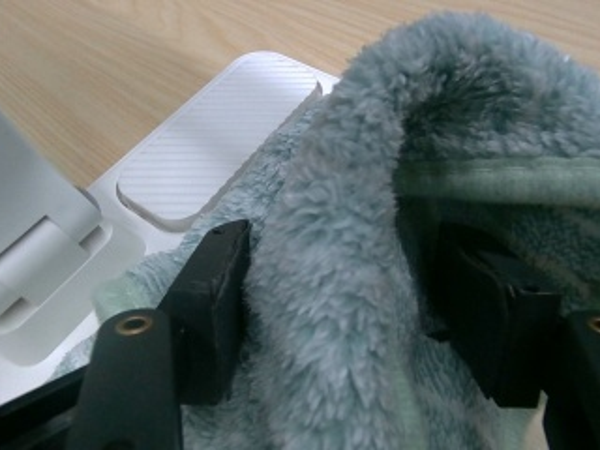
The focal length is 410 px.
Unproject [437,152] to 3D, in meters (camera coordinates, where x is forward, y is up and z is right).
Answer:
(0.085, 0.015, 0.029)

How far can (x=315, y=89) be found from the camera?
0.176m

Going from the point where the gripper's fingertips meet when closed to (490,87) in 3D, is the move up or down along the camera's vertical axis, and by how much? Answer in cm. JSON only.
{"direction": "up", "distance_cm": 3.2}

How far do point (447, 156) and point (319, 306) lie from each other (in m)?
0.044

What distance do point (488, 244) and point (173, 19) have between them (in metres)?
0.225

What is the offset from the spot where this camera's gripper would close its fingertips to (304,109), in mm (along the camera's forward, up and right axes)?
(58, 55, -9)

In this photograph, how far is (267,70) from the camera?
0.605 feet

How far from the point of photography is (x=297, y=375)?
6.4 centimetres

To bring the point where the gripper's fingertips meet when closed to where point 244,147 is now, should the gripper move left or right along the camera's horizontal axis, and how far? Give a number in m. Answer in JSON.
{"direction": "left", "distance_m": 0.032}

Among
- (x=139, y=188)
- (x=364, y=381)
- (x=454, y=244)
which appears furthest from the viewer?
(x=139, y=188)

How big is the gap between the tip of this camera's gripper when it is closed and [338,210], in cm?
4.4

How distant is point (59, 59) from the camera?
22.1 cm

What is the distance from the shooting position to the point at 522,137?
0.078 metres

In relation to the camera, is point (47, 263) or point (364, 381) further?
point (47, 263)

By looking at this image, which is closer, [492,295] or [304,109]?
[492,295]

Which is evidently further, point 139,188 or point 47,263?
point 139,188

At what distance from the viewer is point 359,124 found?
0.069 m

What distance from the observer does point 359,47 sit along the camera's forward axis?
211 mm

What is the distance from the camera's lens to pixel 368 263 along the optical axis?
6.7cm

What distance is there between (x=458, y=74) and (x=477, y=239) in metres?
0.034

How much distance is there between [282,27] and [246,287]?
188mm

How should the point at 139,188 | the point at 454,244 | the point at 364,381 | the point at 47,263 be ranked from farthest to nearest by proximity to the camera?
1. the point at 139,188
2. the point at 47,263
3. the point at 454,244
4. the point at 364,381

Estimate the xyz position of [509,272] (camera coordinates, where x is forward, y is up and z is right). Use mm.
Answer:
(71, -9, 37)

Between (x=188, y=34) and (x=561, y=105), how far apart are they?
0.673ft

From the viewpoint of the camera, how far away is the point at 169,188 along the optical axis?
148 mm

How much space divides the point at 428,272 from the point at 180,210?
0.087m

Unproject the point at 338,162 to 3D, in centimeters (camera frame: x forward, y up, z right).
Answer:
(7.0, 1.1, 0.7)
